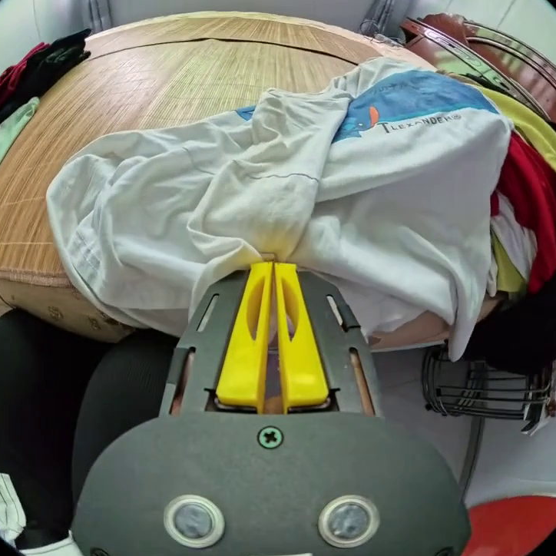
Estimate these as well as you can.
Operator: Under 40 centimetres from the camera, the spot at x=399, y=139?
Robot: yep
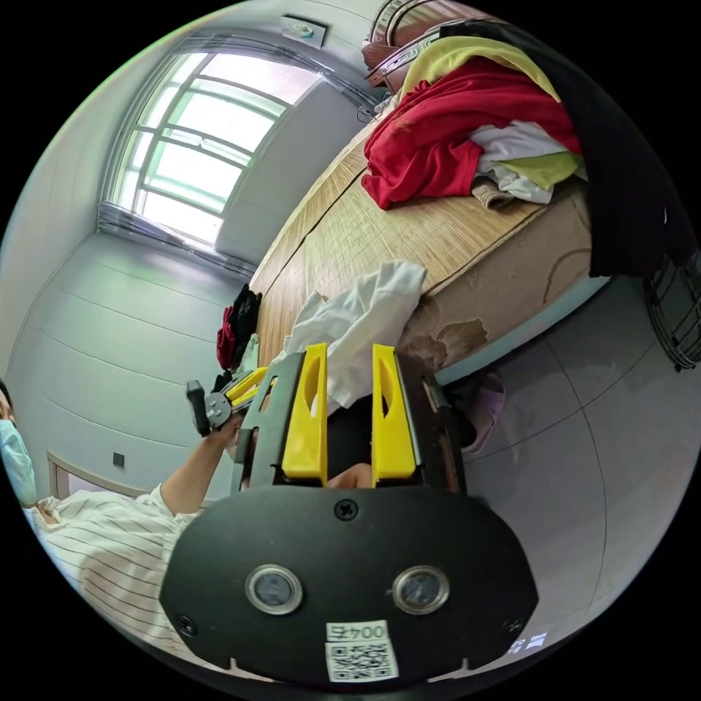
Operator: Under 300 centimetres from the camera, the spot at x=177, y=370?
Robot: yep
